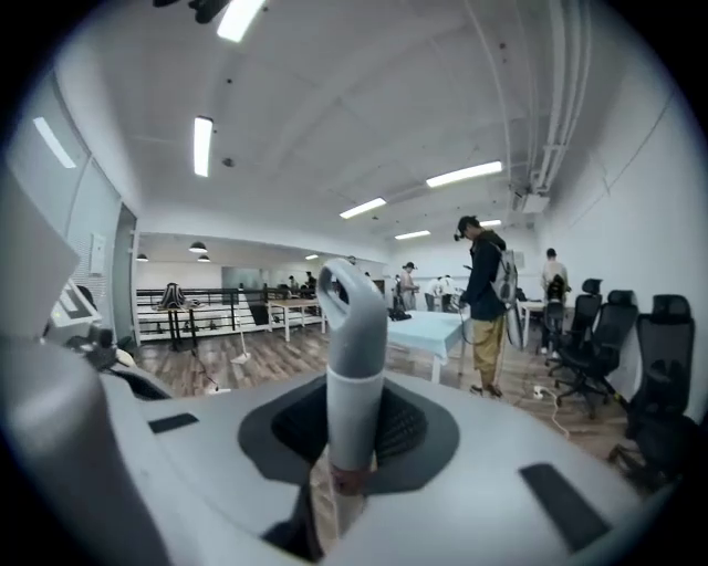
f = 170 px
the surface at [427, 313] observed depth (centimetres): 204
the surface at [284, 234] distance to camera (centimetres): 393
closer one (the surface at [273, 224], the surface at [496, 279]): surface at [496, 279]
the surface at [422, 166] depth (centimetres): 290
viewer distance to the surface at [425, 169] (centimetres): 298
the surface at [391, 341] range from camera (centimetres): 123
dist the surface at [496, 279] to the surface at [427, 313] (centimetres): 104
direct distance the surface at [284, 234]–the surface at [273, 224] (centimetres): 37
